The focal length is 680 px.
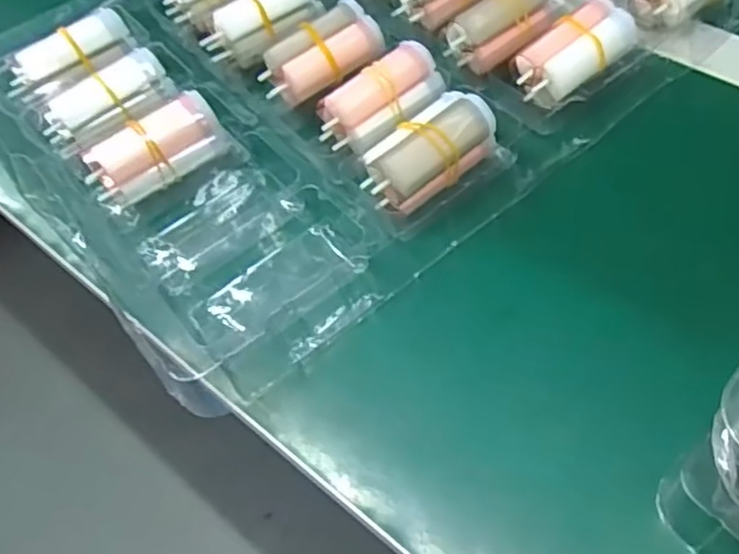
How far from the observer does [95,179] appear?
13.87 inches

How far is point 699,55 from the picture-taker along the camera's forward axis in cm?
35.9

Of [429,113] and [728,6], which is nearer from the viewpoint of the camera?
[429,113]

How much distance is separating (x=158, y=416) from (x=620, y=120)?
0.80 metres

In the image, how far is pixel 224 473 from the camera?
3.037ft

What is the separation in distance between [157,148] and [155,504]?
0.72 meters

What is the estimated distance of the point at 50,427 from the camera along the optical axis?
3.157 ft

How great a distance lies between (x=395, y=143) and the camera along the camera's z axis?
323mm

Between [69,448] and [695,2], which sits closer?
[695,2]

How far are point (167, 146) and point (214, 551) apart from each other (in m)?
0.71

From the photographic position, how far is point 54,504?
0.92 meters

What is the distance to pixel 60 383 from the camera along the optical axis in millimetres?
980

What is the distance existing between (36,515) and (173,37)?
0.71m

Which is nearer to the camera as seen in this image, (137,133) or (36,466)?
(137,133)

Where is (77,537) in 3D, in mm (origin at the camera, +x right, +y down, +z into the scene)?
(-361, 328, 915)

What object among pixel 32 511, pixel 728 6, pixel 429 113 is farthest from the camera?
pixel 32 511

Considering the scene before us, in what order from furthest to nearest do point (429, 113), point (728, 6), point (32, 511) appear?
point (32, 511)
point (728, 6)
point (429, 113)

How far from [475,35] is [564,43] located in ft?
0.17

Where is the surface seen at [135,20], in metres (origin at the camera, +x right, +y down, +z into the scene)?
(-0.135, -0.153, 0.425)

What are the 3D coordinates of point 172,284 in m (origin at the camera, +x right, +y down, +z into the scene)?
(-0.088, 0.003, 0.327)

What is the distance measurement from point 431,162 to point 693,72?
166 mm

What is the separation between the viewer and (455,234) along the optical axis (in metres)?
0.32

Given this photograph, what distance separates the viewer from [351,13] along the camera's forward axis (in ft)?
1.24
